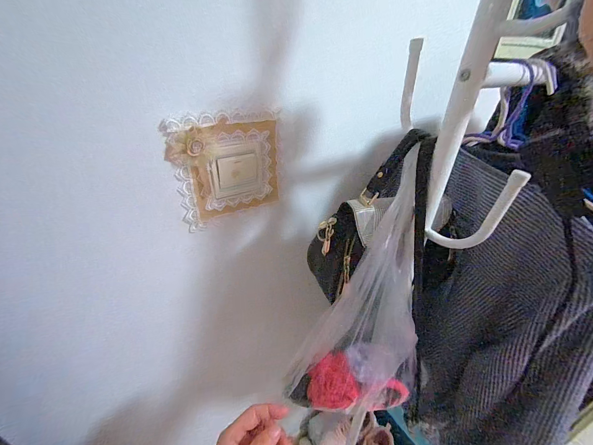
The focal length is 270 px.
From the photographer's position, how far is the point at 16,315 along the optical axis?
0.288m

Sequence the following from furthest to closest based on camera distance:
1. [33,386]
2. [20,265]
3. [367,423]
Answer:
1. [367,423]
2. [33,386]
3. [20,265]

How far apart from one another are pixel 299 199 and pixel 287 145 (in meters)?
0.117

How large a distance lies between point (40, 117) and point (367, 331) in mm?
505

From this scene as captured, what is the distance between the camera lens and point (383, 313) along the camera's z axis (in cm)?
39.2

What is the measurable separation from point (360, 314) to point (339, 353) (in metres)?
0.091

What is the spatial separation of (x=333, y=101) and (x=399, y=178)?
200 mm

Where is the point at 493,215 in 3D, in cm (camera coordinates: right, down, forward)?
(21.7, -0.8, 29.5)

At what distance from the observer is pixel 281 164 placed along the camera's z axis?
1.591 feet

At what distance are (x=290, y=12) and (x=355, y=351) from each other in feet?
1.675

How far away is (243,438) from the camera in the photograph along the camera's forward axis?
0.945ft

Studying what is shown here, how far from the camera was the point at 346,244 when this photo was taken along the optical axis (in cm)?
37.7

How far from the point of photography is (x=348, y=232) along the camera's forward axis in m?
0.378

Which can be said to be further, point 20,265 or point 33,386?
point 33,386

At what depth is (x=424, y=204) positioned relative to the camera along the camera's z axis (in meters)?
0.348

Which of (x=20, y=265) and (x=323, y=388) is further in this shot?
(x=323, y=388)

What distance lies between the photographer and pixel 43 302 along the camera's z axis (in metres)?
0.325

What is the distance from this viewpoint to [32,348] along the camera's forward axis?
33.9 centimetres

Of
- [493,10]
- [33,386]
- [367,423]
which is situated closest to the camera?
[493,10]

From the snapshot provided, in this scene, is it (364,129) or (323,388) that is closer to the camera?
(323,388)

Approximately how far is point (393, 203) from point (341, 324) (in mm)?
188

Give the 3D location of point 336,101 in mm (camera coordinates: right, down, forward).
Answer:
(69, -211, 465)

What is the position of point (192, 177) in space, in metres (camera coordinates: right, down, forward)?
(-0.160, -0.069, 0.403)
